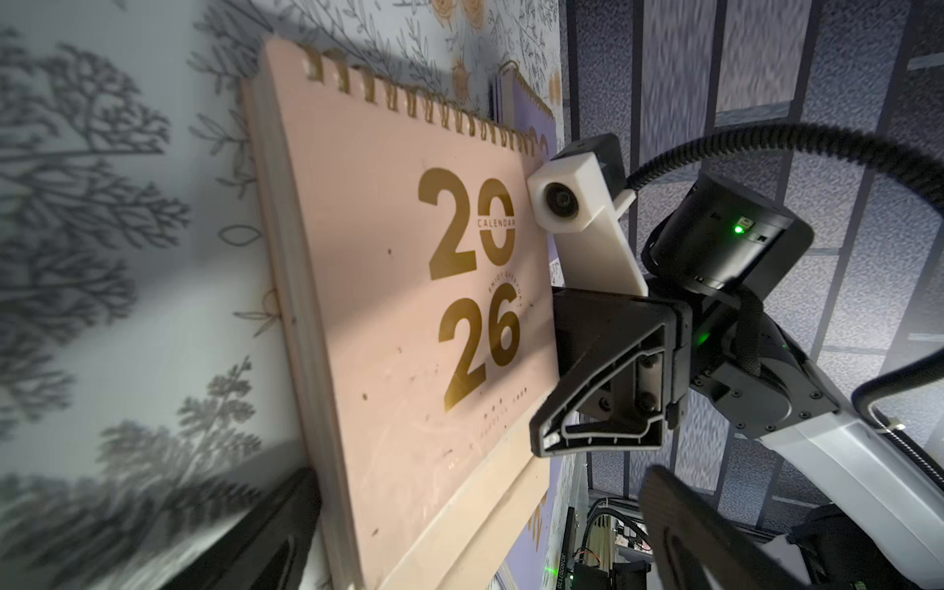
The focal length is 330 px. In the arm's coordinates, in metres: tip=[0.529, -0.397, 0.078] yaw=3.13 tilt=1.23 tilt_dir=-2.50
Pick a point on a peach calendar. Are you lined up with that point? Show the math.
Peach calendar: pixel (388, 459)
Spot straight below the gripper: (409, 468)
Offset right in the image ≈ -0.009 m
Offset up in the image ≈ 0.004 m
Image right, in the arm's axes = (cos(yaw), sin(yaw)) = (cos(3.13), sin(3.13)) = (-1.000, 0.012)
Image up, in the arm's axes = (-sin(yaw), cos(yaw)) = (-0.012, -1.000)
Move = offset right × image right + offset up × image up = -0.009 × (-1.000, 0.012) + 0.004 × (-0.012, -1.000) = (0.009, -0.004) m
New position = tip + move = (0.529, -0.397) + (0.009, -0.004) = (0.538, -0.401) m
Length of the move = √(0.009² + (-0.004)²) = 0.010 m
Lined up (within 0.02 m)? 0.010 < 0.02, so yes
